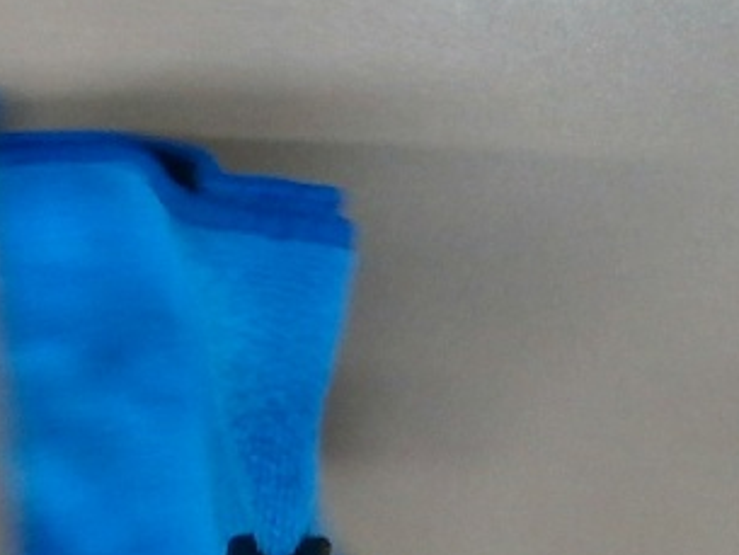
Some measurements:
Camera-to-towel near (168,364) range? 0.216 metres
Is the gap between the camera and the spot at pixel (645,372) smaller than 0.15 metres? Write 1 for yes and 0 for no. 0
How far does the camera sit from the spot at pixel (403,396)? 0.271 metres
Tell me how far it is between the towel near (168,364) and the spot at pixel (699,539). 0.172 metres
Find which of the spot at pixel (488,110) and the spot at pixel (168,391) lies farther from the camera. The spot at pixel (488,110)
